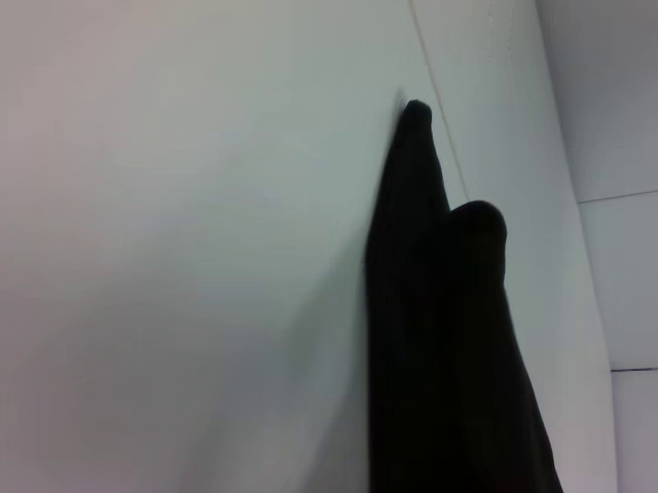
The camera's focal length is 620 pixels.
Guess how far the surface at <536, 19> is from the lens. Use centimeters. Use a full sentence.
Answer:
From the viewpoint of this photo, the surface at <536, 19> is 81.8 cm away.
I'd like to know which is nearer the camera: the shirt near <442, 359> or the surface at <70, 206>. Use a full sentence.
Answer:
Between the shirt near <442, 359> and the surface at <70, 206>, the one more in the foreground is the surface at <70, 206>.
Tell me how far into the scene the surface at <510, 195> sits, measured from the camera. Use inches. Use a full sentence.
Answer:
In this image, the depth of the surface at <510, 195> is roughly 20.3 in.
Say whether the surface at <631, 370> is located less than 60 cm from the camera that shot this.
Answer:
Nope
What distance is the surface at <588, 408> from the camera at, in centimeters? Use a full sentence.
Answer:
Measured from the camera, the surface at <588, 408> is 80.5 cm away.
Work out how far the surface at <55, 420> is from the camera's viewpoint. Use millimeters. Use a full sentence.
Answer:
From the viewpoint of this photo, the surface at <55, 420> is 110 mm away.
